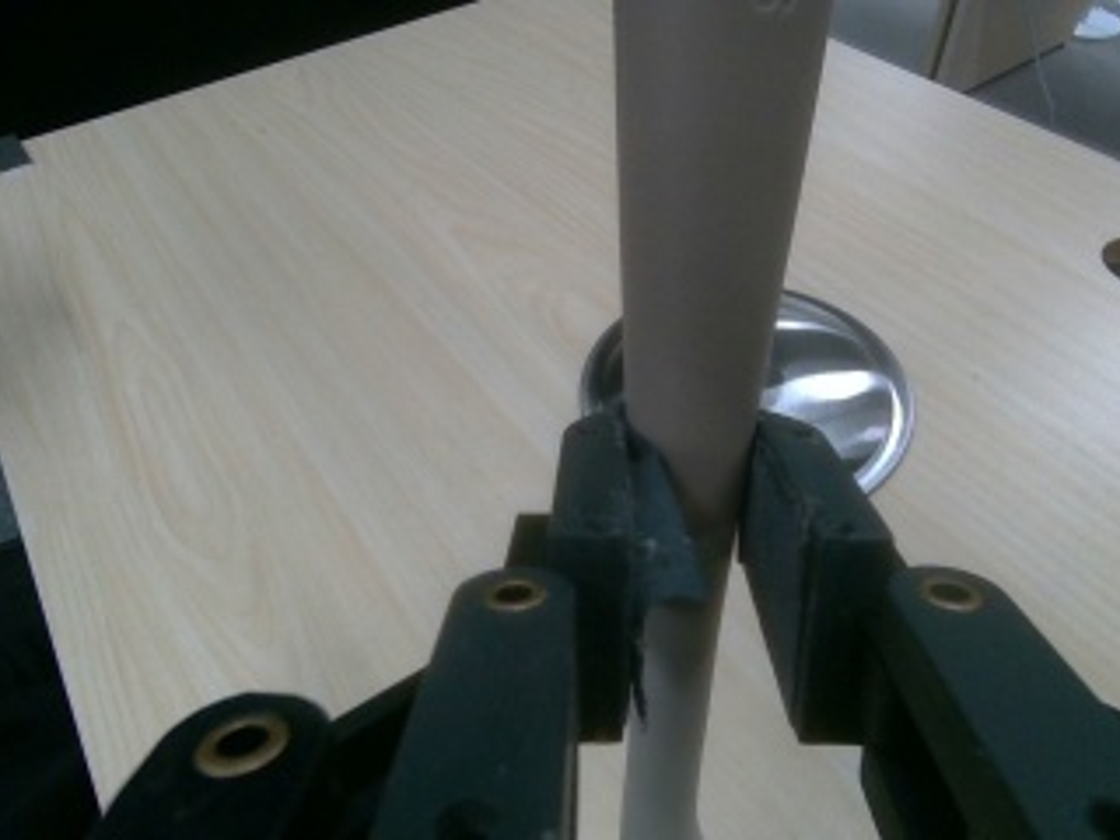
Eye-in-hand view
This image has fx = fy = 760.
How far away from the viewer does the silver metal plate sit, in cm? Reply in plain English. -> The depth is 34.9 cm.
